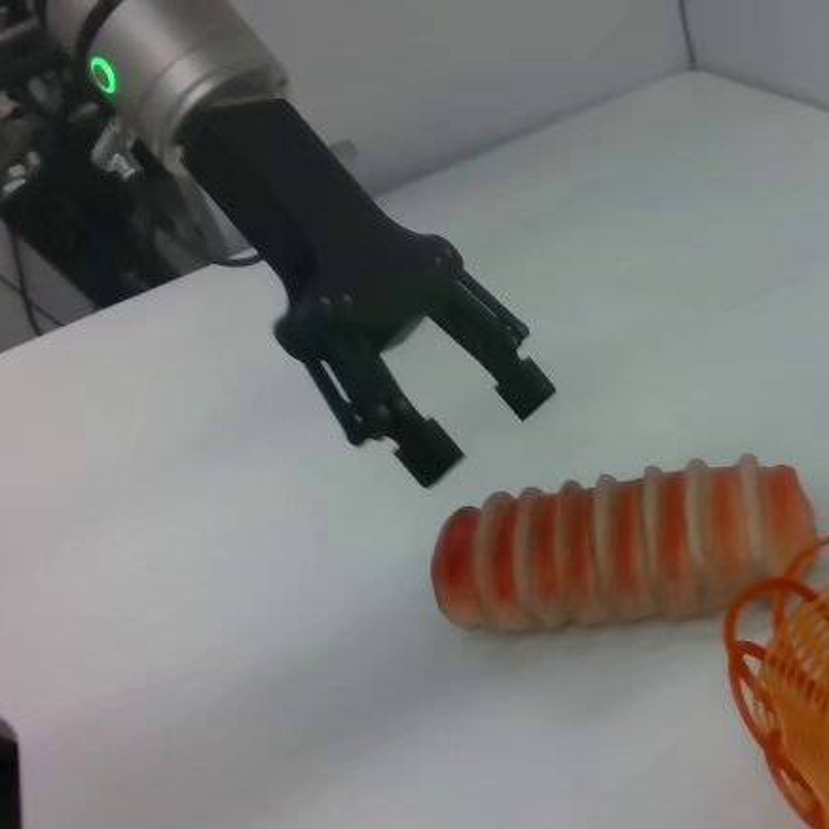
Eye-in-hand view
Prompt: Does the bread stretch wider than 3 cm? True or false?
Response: True

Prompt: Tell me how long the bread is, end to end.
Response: Roughly 15.7 cm

